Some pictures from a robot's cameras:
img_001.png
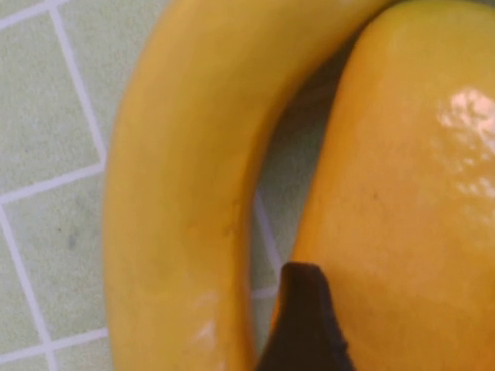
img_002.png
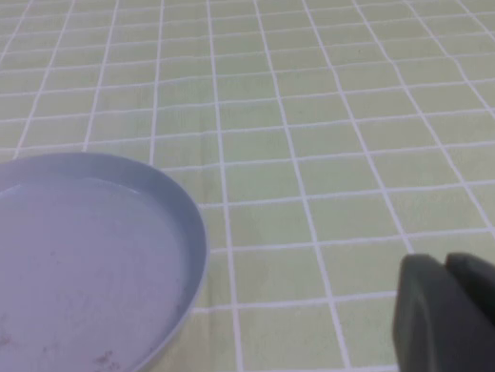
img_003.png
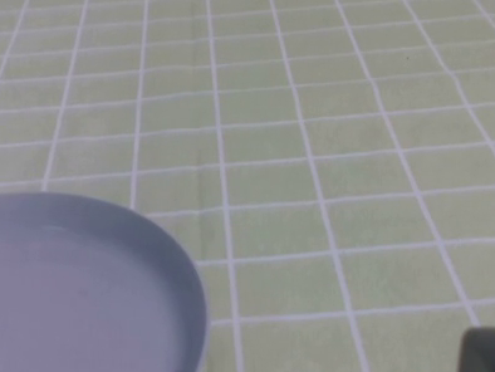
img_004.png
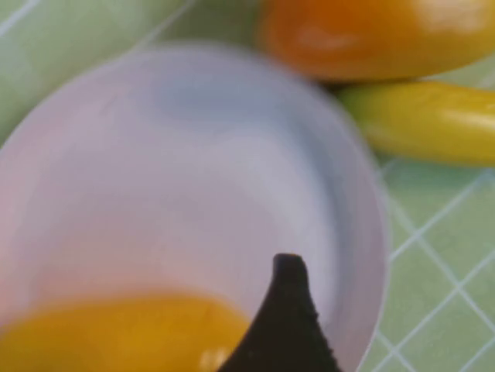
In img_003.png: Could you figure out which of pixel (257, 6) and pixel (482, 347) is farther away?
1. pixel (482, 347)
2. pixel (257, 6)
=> 2
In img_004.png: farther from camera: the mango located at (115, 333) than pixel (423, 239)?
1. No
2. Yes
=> 1
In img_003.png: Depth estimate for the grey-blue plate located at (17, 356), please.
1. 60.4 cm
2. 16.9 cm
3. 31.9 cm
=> 3
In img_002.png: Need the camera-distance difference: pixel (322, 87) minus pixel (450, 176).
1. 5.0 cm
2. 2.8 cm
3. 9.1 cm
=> 3
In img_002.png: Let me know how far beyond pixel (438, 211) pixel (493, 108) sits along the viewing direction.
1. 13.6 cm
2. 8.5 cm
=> 2
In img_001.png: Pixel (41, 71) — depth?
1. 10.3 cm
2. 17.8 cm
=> 2
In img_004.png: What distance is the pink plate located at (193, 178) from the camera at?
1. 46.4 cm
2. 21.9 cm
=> 2
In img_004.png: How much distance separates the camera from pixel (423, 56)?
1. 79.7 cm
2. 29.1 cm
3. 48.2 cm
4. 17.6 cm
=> 4
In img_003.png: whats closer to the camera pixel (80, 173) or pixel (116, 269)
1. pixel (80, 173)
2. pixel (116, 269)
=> 2
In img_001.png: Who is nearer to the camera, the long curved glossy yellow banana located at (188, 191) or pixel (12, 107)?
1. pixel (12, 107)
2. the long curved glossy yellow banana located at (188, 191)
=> 2
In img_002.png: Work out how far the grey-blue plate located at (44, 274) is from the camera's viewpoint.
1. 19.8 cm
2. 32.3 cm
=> 2
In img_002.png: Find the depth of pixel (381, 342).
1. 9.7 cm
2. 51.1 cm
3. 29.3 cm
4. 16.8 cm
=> 3
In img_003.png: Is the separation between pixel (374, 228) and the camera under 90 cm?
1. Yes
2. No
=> 1
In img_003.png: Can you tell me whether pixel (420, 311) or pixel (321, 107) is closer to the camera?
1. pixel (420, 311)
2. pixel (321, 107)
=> 1
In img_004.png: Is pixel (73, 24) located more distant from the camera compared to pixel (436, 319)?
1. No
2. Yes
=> 1
